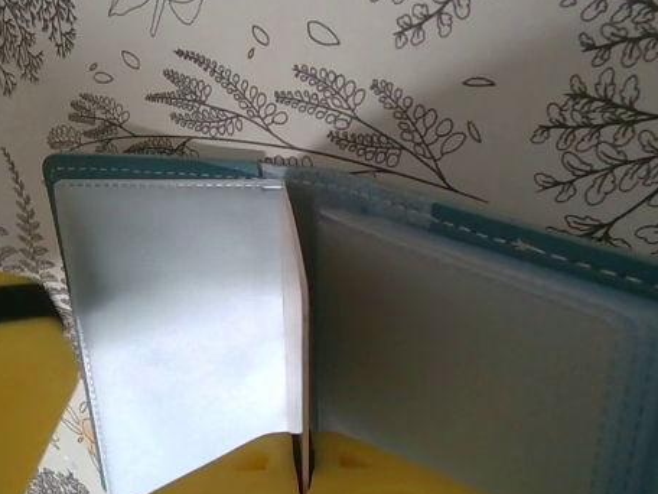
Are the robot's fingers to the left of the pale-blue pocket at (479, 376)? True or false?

True.

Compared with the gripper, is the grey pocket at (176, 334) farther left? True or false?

True.

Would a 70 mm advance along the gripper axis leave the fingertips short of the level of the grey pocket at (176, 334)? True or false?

False.

